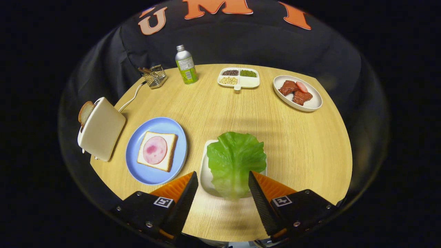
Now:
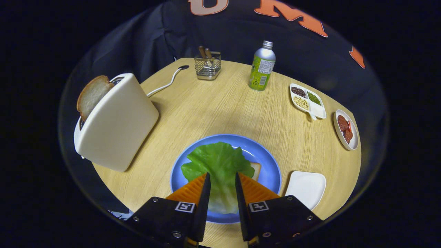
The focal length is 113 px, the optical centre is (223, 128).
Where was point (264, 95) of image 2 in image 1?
[195, 86]
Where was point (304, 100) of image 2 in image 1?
[234, 78]
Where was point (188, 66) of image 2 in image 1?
[146, 81]
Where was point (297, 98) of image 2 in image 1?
[225, 78]
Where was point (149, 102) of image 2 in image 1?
[119, 114]
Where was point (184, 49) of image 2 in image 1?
[148, 65]
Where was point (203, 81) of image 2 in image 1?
[154, 89]
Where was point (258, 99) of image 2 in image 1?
[189, 90]
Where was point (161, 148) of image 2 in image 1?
[127, 139]
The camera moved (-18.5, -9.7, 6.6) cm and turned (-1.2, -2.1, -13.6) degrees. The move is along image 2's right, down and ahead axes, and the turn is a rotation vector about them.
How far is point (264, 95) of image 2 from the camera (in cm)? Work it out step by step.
In image 1: (195, 86)
Lens distortion: too large to triangulate
Depth by eye ≈ 34.2 cm
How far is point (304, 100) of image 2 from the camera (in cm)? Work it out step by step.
In image 1: (234, 78)
Lens distortion: too large to triangulate
Depth by eye ≈ 31.4 cm
